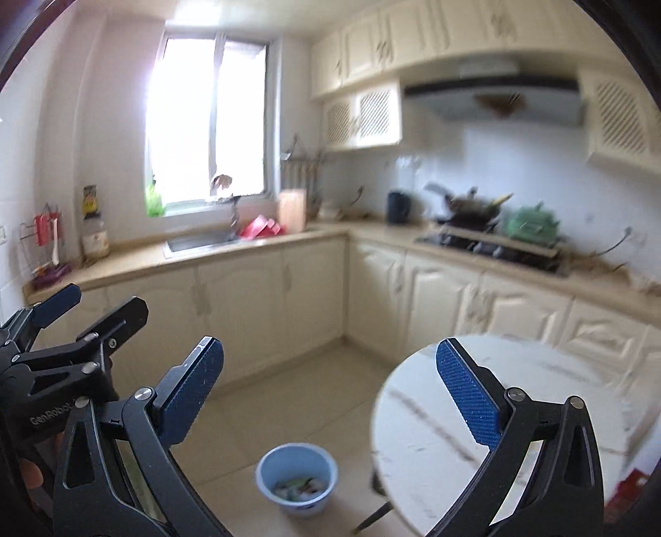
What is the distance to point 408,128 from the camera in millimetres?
1351

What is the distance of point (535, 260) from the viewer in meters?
0.875

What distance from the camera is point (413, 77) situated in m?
1.149

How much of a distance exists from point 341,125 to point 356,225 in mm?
768

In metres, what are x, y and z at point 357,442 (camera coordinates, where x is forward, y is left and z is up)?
(0.937, -0.132, -0.787)

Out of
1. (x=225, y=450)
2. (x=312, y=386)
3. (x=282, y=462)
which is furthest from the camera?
(x=312, y=386)

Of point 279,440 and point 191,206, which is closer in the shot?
point 279,440

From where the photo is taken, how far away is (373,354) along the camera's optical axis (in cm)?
154.4

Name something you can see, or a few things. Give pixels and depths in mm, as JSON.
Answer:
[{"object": "round table", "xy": [413, 434], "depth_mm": 308}, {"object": "blue bin", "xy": [296, 479], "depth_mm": 698}]

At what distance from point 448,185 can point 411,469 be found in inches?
62.17

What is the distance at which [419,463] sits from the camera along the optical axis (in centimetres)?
25.5

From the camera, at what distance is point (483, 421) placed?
6.4cm

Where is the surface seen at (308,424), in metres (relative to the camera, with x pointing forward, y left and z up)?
(1.043, 0.093, -0.754)

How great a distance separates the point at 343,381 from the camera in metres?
1.344

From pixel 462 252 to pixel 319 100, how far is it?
5.196 ft

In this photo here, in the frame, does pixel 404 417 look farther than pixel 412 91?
No

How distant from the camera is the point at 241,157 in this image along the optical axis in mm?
1636

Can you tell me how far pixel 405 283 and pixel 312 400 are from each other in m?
0.771
